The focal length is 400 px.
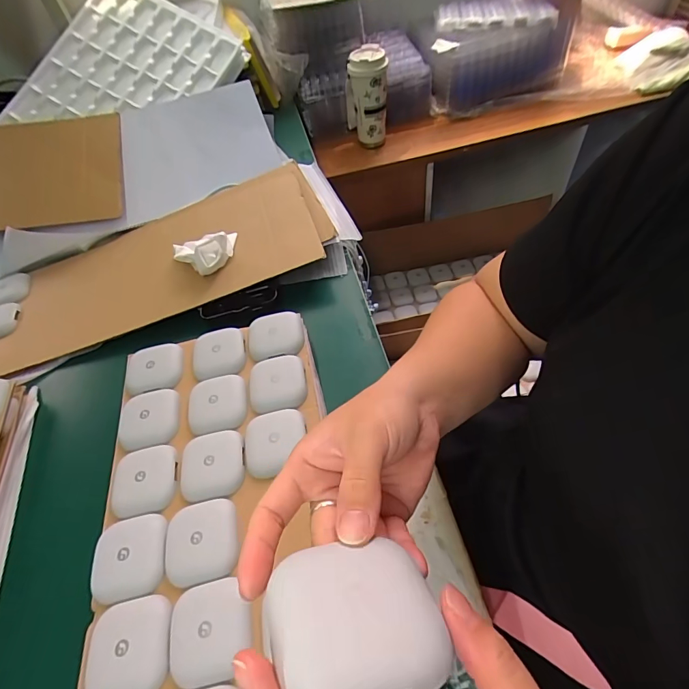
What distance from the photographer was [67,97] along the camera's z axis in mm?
808

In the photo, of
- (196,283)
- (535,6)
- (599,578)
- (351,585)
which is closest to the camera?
(351,585)

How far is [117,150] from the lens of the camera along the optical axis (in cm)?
71.8

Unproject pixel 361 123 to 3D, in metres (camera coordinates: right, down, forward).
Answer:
(0.041, -0.515, 0.940)

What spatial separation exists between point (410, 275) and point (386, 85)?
1.568ft

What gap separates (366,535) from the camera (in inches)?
7.19

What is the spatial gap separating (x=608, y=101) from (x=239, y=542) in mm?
1214

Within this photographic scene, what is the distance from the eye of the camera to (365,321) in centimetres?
54.2

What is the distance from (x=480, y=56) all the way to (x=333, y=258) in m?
0.709

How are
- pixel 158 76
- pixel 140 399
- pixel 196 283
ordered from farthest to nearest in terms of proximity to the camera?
pixel 158 76 > pixel 196 283 > pixel 140 399

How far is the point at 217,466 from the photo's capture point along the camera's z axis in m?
0.393

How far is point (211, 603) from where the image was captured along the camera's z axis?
322 mm

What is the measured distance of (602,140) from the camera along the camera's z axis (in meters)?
1.010

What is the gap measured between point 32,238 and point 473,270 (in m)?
1.030

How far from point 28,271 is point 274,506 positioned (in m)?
0.737

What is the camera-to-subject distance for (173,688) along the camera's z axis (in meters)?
0.302

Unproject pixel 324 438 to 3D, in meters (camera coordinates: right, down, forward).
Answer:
(-0.011, 0.053, 0.227)

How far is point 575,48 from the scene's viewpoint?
40.04 inches

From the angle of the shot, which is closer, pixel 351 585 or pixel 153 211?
pixel 351 585

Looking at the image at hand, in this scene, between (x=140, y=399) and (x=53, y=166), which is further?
(x=53, y=166)

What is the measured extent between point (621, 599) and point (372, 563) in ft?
1.046

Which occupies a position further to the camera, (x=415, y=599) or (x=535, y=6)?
(x=535, y=6)

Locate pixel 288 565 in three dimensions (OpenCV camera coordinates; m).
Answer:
(-0.024, 0.094, 0.172)
